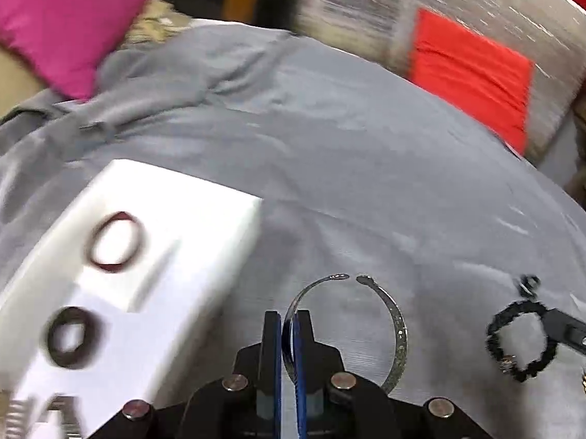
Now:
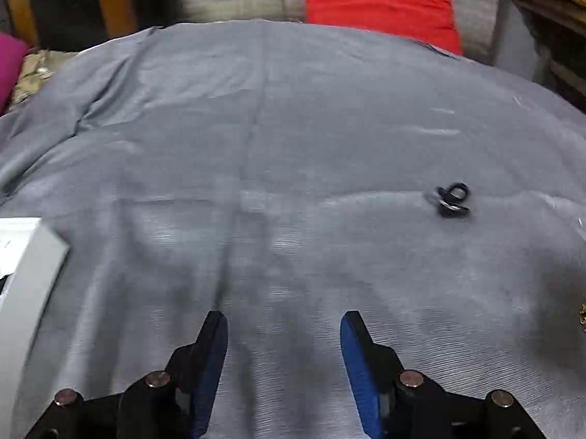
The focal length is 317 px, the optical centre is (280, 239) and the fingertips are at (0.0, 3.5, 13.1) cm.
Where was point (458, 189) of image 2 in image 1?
[533, 280]
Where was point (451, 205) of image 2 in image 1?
[527, 289]
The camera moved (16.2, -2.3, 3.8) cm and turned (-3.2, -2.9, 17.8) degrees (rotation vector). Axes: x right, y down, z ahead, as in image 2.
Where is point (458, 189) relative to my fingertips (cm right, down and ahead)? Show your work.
Match in image 1: (533, 280)
Lens distortion: too large to triangulate
Depth by eye: about 24.5 cm
Right of the camera: about 15.7 cm
Down from the camera: about -4.3 cm
Offset = (right, down, depth) - fingertips = (15.7, -4.3, 24.5) - (0.0, 3.5, 13.1) = (15.7, -7.8, 11.4) cm
If I closed now, would that point be between the fingertips? no
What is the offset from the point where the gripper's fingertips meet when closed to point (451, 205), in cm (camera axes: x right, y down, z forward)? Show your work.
Match in image 1: (527, 289)
Lens distortion: too large to triangulate
Depth by eye: about 23.7 cm
Right of the camera: about 14.3 cm
Down from the camera: about -2.8 cm
Offset = (right, down, depth) - fingertips = (14.3, -2.8, 23.7) - (0.0, 3.5, 13.1) = (14.3, -6.3, 10.6) cm
If I closed now, would that point be between the fingertips? no
